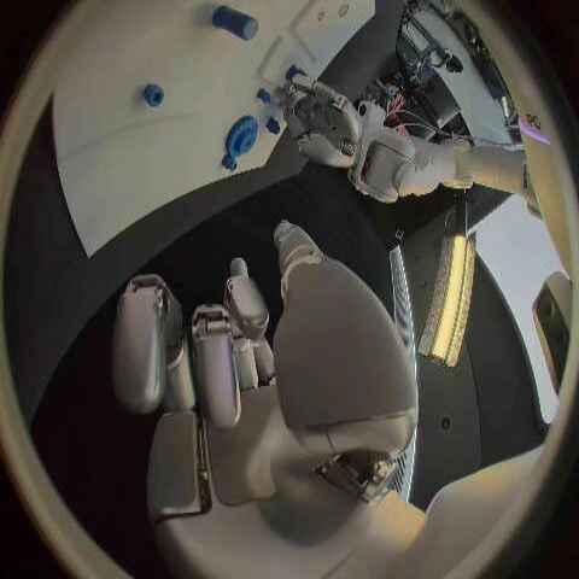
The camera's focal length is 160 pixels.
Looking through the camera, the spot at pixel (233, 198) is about 393 millimeters away.
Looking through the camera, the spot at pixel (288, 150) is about 428 millimeters away.
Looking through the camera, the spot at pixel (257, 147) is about 287 millimeters away.
